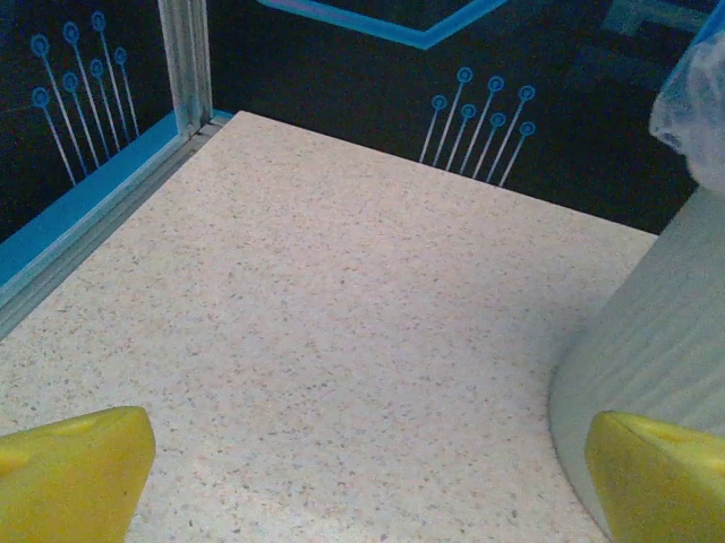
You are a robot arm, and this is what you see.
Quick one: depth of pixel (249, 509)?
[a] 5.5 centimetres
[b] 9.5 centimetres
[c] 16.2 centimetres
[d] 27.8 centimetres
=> [d]
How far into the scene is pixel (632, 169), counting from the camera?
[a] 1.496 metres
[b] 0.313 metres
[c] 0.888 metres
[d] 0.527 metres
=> [d]
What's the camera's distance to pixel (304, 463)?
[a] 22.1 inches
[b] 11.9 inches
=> [b]
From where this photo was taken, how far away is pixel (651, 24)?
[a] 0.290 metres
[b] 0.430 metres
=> [b]
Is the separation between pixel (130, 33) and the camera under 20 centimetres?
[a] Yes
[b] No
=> [b]
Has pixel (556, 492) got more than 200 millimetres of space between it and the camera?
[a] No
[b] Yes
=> [b]
